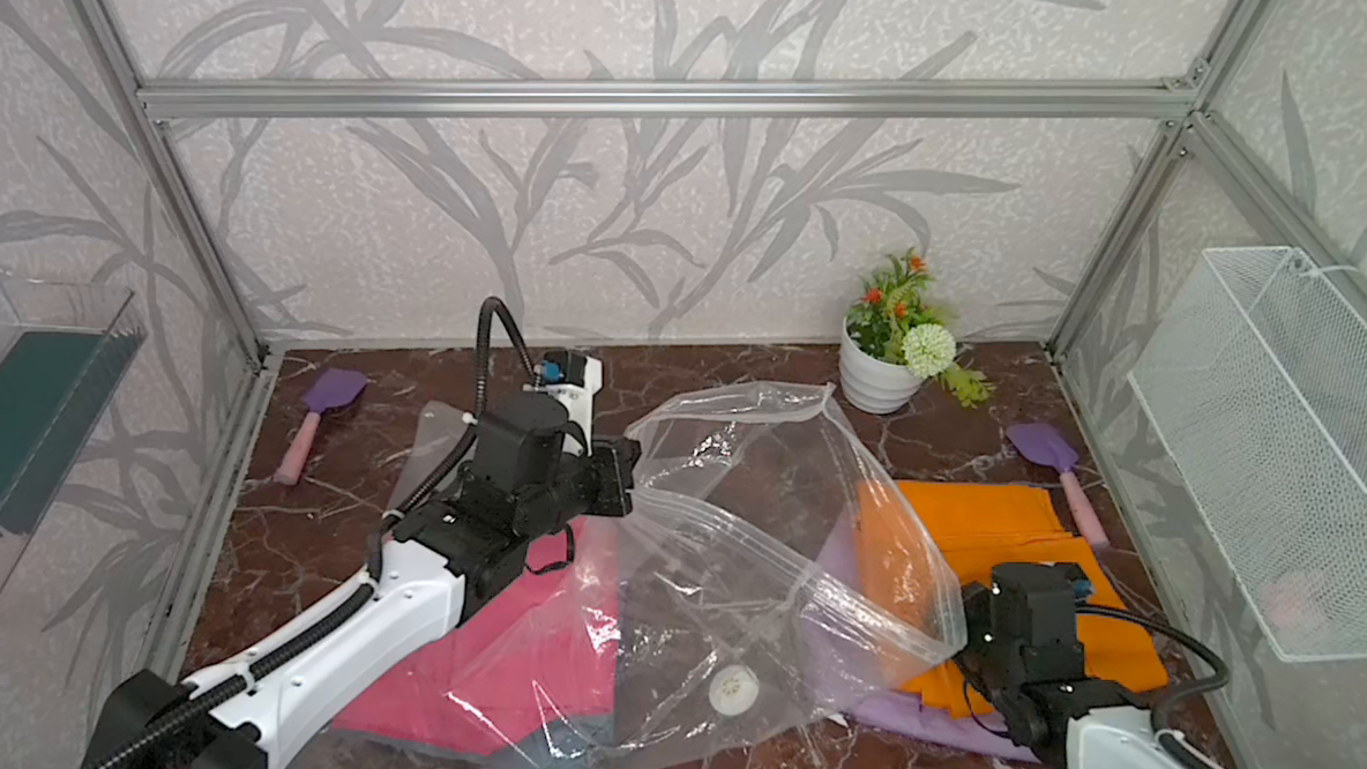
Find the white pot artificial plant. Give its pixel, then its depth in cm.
(894, 340), 104.1 cm
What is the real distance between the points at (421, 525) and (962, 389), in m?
0.732
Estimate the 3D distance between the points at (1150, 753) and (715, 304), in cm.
79.8
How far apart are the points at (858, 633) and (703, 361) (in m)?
0.560
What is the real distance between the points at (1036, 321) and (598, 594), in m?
0.801
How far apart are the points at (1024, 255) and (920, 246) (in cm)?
14.6
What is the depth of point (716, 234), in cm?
113.7
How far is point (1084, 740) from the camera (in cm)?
60.4
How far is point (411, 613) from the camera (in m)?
0.548
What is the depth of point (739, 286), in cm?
120.7
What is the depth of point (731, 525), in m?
0.803
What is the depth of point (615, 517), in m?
0.734
